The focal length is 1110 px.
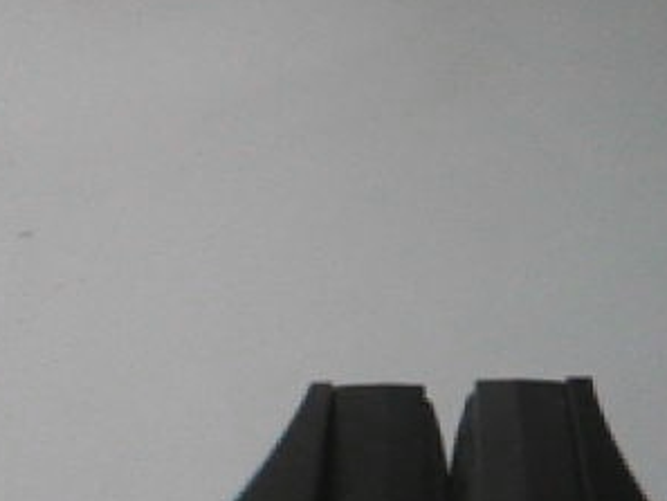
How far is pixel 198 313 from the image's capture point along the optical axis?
5.499 ft

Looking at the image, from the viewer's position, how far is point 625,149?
6.036ft

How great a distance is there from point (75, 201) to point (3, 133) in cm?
36.6

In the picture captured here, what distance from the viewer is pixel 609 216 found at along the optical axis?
66.42 inches

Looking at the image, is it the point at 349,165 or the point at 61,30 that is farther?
the point at 61,30

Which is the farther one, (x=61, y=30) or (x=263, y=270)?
(x=61, y=30)

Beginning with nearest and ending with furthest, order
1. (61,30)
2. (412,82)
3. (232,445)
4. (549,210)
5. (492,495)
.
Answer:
(492,495) < (232,445) < (549,210) < (412,82) < (61,30)

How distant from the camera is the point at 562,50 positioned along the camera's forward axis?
7.163ft

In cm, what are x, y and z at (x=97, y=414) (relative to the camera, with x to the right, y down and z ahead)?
(-30.9, 21.6, 153.5)

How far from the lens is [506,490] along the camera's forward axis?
11.2 cm

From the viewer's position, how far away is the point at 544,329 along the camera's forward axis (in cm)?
150.7

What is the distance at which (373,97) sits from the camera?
214.6 centimetres

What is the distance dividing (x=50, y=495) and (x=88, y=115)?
3.396 feet

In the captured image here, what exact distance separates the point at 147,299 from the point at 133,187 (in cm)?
34.4

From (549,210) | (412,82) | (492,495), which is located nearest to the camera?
(492,495)

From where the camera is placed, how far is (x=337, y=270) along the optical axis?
170.1 cm

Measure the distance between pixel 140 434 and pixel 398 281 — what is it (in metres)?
0.425

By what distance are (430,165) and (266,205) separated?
288 mm

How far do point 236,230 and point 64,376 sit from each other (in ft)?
1.229

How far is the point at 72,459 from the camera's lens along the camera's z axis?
1474 mm

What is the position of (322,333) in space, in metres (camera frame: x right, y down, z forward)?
(-0.015, 0.117, 1.585)

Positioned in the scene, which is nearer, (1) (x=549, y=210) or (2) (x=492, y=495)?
(2) (x=492, y=495)

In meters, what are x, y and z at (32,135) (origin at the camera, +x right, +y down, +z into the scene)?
(-0.585, -0.227, 2.242)
